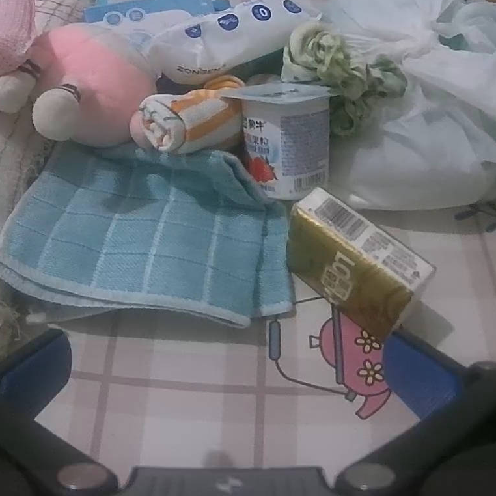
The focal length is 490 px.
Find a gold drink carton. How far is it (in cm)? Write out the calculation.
Pixel: (344, 258)
Edges: (290, 218), (409, 305)
Apparent size = sqrt((409 - 290)^2 + (305 - 218)^2) = 147 px
Actual size ≈ 7.0 cm
Depth = focal length * actual size / apparent size = 490 * 7.0 / 147 = 23.3 cm
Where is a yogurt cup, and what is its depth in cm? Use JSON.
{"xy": [286, 116], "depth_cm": 26.4}
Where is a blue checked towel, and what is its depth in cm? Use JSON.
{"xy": [119, 228], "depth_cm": 26.4}
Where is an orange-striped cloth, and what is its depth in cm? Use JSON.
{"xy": [188, 122], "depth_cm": 25.1}
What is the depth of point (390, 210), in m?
0.29
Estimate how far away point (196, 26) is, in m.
0.29
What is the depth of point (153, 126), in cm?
25.0
